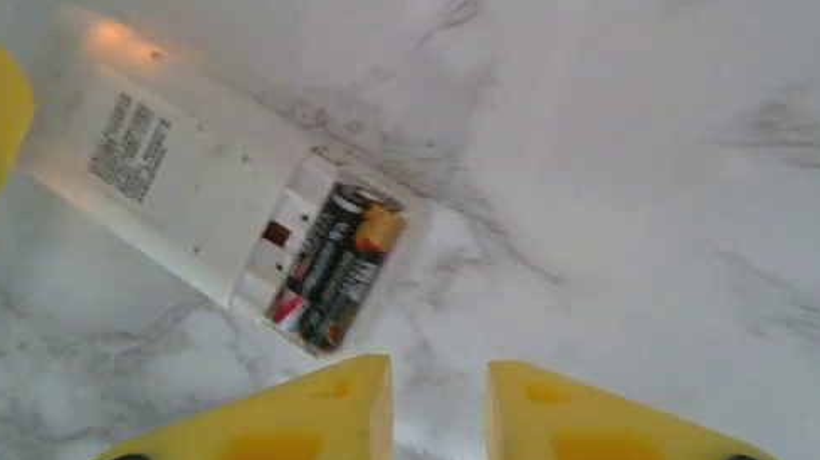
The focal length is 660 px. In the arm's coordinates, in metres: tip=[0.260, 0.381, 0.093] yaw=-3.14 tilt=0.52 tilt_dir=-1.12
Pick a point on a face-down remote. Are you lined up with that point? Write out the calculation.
Face-down remote: pixel (219, 215)
Going straight down, the gripper lands at: (521, 282)
Error right in the image ~ -0.080 m
Error up in the image ~ 0.017 m
Image right, in the arm's axes = (cos(yaw), sin(yaw)) = (cos(-3.14), sin(-3.14)) = (-1.000, -0.002)
Image up, in the arm's axes = (-sin(yaw), cos(yaw)) = (0.002, -1.000)
Move = error right * image right + error up * image up = -0.080 * (-1.000, -0.002) + 0.017 * (0.002, -1.000) = (0.080, -0.017) m
Goal = tip + move = (0.260, 0.381) + (0.080, -0.017) = (0.340, 0.364) m
Length of the move = sqrt(0.080**2 + (-0.017)**2) = 0.082 m
Lined up (within 0.02 m)? 0.082 >= 0.02, so no
